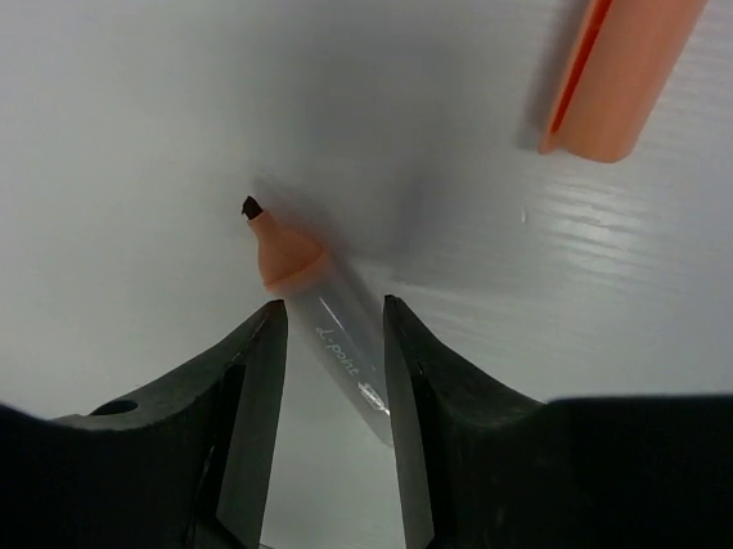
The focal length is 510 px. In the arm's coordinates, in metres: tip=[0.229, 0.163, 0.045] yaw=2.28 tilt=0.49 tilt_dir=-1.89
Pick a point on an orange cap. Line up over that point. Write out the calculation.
Orange cap: at (626, 48)
Where the gripper would land: (344, 292)
Gap right in the image ~ 0.063 m
Gap up in the image ~ 0.074 m
Image right, in the arm's axes = (cos(yaw), sin(yaw)) = (cos(2.28), sin(2.28)) = (-0.651, 0.759)
Image up, in the arm's axes = (-sin(yaw), cos(yaw)) = (-0.759, -0.651)
Move = gap right * image right + gap up * image up = 0.063 * (-0.651, 0.759) + 0.074 * (-0.759, -0.651) = (-0.097, 0.000) m
Goal = tip + move = (0.229, 0.163) + (-0.097, 0.000) = (0.132, 0.163) m
Length of the move = sqrt((-0.097)**2 + 0.000**2) = 0.097 m
Lined up before the move (within 0.02 m)? 0.097 >= 0.02, so no
